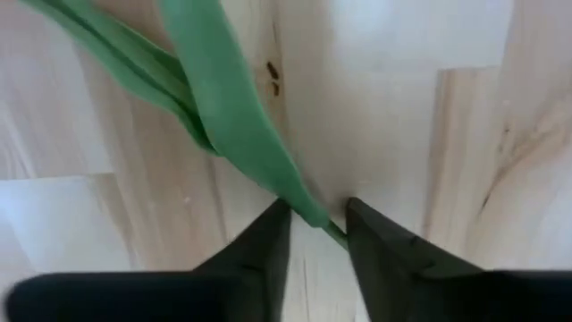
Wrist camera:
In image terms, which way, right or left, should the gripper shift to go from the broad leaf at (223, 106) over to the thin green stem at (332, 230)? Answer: right
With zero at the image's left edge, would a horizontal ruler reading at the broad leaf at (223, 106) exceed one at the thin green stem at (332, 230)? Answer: no
